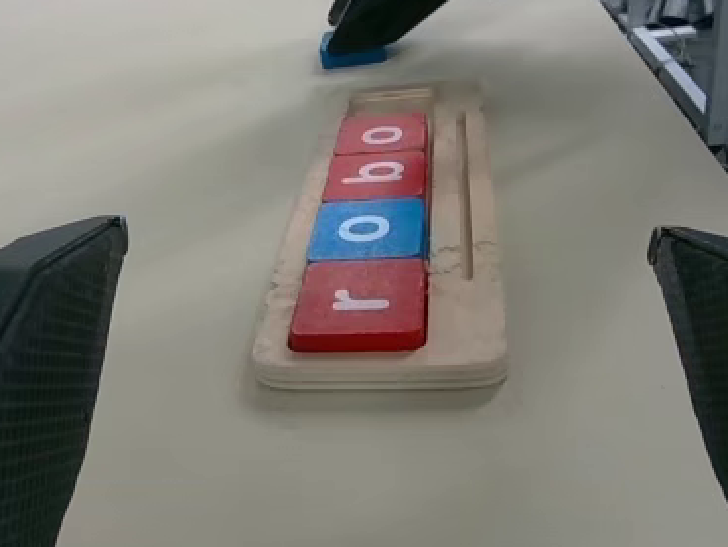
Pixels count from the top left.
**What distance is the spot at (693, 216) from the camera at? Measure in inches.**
The distance from the camera to the spot at (693, 216) is 9.0 in.

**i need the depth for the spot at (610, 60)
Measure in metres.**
From where the picture was taken, the spot at (610, 60) is about 0.318 m away.

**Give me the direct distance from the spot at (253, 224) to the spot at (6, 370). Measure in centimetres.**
distance from the spot at (253, 224) to the spot at (6, 370) is roughly 19.1 cm

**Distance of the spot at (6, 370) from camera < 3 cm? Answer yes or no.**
no

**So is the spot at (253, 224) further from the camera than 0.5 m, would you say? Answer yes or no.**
no

